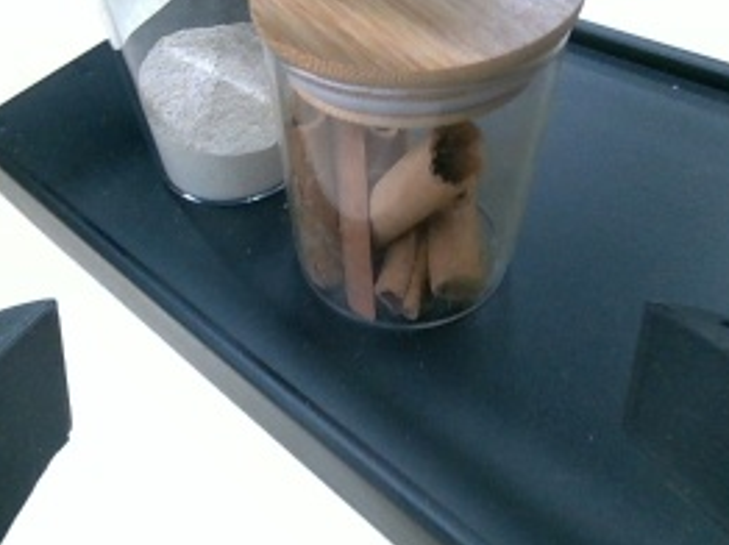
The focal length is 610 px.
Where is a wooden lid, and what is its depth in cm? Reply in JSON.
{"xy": [379, 18], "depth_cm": 11.6}
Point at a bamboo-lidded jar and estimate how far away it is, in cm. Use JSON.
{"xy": [413, 37], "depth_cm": 11.1}
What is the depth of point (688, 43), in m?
0.248
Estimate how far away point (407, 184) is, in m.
0.133
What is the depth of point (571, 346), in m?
0.161
